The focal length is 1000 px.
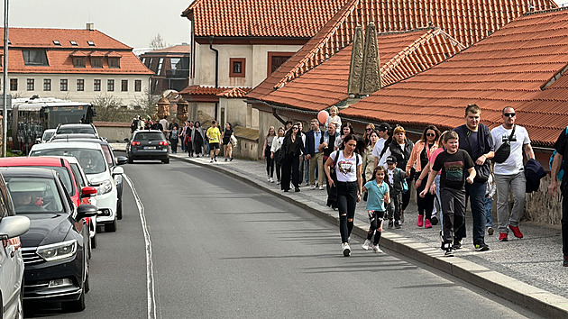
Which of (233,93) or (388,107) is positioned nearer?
(388,107)

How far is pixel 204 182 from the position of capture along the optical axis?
3119 cm

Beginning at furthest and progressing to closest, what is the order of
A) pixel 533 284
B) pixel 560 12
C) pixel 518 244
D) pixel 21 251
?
pixel 560 12, pixel 518 244, pixel 533 284, pixel 21 251

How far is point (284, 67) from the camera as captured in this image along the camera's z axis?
152ft

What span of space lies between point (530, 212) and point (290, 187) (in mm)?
11405

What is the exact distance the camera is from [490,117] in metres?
18.8

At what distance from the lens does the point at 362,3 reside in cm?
4588

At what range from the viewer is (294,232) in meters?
16.9

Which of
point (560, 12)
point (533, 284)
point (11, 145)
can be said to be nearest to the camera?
point (533, 284)

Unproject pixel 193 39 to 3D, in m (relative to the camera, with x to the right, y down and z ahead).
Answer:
(-5.98, -7.95, 65.69)

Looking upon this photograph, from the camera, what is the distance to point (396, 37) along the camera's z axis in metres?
36.6

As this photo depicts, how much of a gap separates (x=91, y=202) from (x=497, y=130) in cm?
613

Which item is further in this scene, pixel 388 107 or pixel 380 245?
pixel 388 107

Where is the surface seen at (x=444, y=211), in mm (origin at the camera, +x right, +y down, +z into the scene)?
(2091, 674, 12930)

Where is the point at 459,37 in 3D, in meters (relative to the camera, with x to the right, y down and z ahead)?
(7.63, -5.31, 43.28)

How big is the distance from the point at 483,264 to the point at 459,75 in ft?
43.6

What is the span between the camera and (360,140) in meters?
14.7

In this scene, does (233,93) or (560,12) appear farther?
(233,93)

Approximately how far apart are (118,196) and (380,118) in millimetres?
7599

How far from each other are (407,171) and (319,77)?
2324cm

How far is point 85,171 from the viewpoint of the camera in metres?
17.3

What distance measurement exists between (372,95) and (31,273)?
21.2 m

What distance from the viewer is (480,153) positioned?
13430mm
